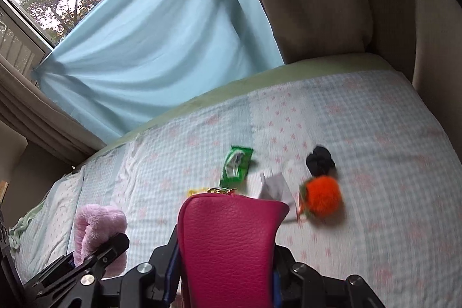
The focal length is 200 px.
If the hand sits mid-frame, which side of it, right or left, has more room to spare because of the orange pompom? left
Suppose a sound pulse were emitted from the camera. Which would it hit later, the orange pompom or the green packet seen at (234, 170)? the green packet
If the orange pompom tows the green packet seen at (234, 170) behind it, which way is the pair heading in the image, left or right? right
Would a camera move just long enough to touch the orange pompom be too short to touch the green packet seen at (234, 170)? yes
